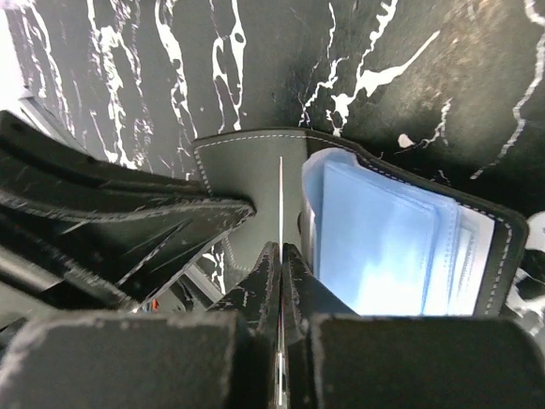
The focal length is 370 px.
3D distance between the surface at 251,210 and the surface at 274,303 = 119 mm
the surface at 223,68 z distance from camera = 197 mm
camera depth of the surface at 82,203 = 152 mm
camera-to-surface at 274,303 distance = 87 mm
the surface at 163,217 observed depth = 179 mm
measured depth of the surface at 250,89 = 188 mm
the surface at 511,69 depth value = 105 mm
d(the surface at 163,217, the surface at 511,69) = 151 mm
